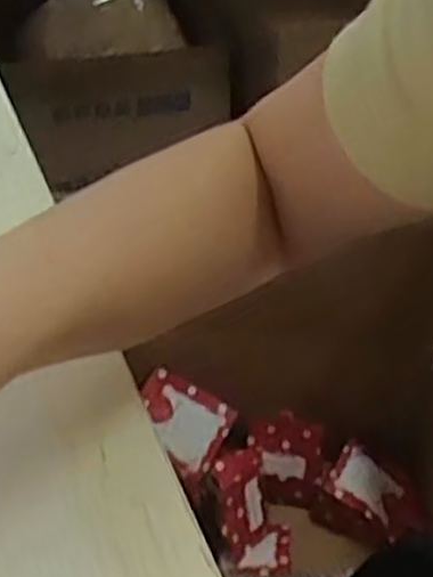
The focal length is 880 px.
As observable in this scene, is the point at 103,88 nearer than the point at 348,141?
No

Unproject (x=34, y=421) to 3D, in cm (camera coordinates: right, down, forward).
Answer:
(-7.6, 5.5, 38.9)

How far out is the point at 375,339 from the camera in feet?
3.816

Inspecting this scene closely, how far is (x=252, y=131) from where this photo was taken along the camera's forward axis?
1.318ft

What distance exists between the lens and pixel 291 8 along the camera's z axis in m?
1.533

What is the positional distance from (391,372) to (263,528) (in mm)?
255

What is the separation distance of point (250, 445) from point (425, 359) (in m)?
0.254

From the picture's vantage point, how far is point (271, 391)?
1.145 m

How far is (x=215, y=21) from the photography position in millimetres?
1397

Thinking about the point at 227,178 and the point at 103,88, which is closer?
the point at 227,178

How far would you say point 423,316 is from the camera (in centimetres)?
115.9

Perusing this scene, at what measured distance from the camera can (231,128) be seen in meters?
0.408

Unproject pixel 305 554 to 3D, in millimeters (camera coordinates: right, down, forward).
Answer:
(114, 331, 1138)

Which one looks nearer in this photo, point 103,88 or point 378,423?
point 378,423

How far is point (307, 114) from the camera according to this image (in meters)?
0.397

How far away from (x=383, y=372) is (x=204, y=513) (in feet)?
0.946

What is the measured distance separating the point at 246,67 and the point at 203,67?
0.108 meters

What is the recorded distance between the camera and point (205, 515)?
110.8 cm

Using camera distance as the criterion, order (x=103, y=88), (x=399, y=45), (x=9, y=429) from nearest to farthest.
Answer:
(x=399, y=45), (x=9, y=429), (x=103, y=88)

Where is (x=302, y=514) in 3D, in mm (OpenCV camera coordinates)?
(113, 289, 1166)

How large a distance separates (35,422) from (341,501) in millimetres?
811

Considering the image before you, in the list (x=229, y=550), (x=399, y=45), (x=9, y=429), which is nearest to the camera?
(x=399, y=45)

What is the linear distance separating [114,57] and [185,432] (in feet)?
2.032
